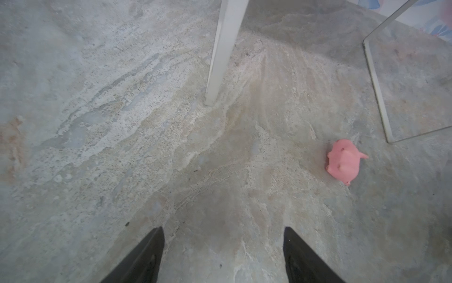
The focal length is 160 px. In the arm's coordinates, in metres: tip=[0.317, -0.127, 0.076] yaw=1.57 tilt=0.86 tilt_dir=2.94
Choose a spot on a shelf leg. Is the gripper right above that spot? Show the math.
Shelf leg: pixel (223, 54)
Going straight down, the gripper lands at: (208, 224)
Gap right in the image ≈ -0.003 m
Gap up in the image ≈ 0.119 m
Image right, in the arm's axes = (cos(yaw), sin(yaw)) = (cos(1.57), sin(1.57)) = (0.001, 1.000)
Image up, in the arm's axes = (-sin(yaw), cos(yaw)) = (-1.000, 0.001)
Move = gap right * image right + gap up * image up = -0.003 * (0.001, 1.000) + 0.119 * (-1.000, 0.001) = (-0.119, -0.003) m
Goal = tip + move = (0.317, -0.127) + (-0.119, -0.003) = (0.198, -0.130) m
Length of the move = sqrt((-0.119)^2 + (-0.003)^2) = 0.119 m
Lined up (within 0.02 m)? 0.119 >= 0.02, so no
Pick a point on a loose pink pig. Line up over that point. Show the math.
Loose pink pig: pixel (344, 162)
Going straight down, the gripper lands at: (208, 224)
Gap right in the image ≈ 0.150 m
Gap up in the image ≈ 0.058 m
Image right, in the arm's axes = (cos(yaw), sin(yaw)) = (cos(1.57), sin(1.57)) = (0.001, 1.000)
Image up, in the arm's axes = (-sin(yaw), cos(yaw)) = (-1.000, 0.001)
Move = gap right * image right + gap up * image up = 0.150 * (0.001, 1.000) + 0.058 * (-1.000, 0.001) = (-0.058, 0.150) m
Goal = tip + move = (0.317, -0.127) + (-0.058, 0.150) = (0.259, 0.023) m
Length of the move = sqrt((-0.058)^2 + 0.150^2) = 0.161 m
Lined up to begin with (within 0.02 m)? 0.161 >= 0.02, so no
